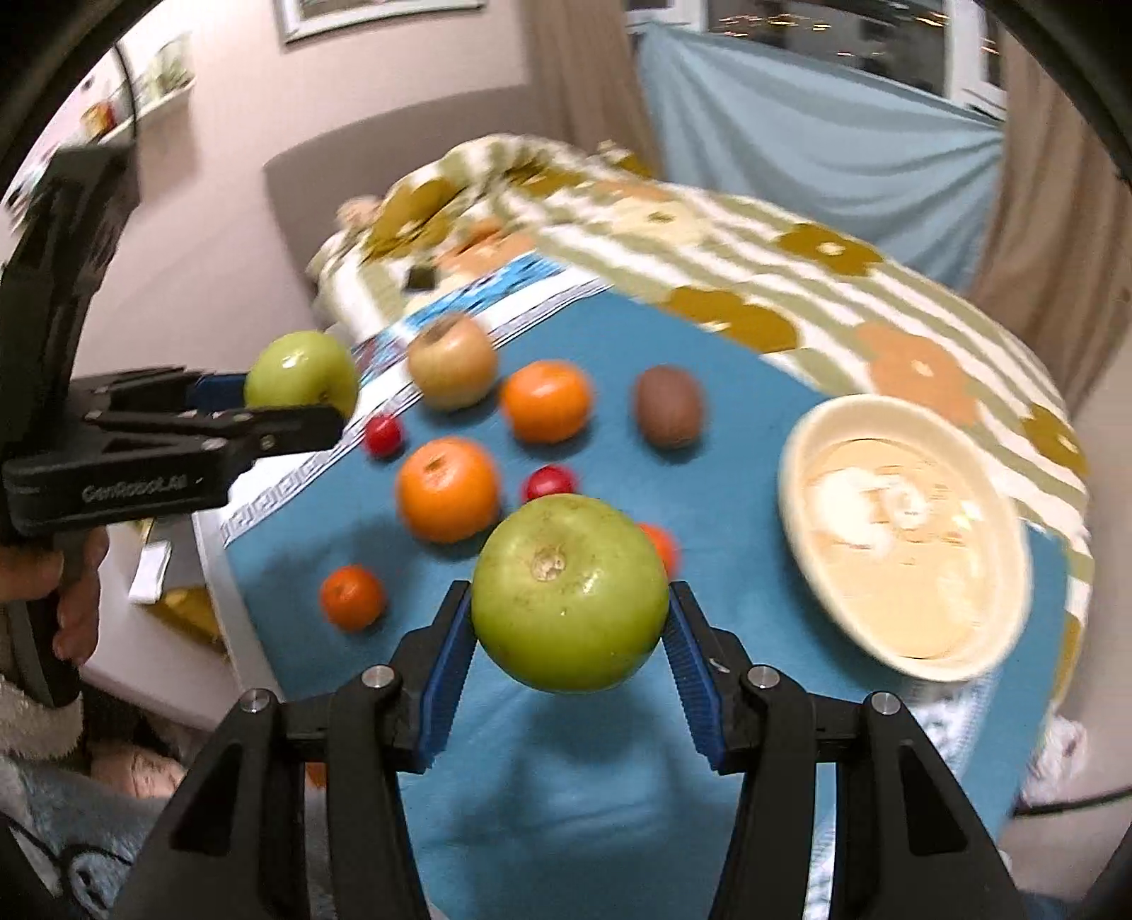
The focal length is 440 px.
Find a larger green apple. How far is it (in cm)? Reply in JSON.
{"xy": [567, 582], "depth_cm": 9.4}
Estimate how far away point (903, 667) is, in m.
0.14
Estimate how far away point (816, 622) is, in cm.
19.8
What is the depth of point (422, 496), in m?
0.22
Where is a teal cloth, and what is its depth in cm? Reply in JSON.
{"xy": [882, 193], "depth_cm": 86.7}
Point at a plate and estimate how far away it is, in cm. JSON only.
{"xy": [842, 420], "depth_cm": 24.9}
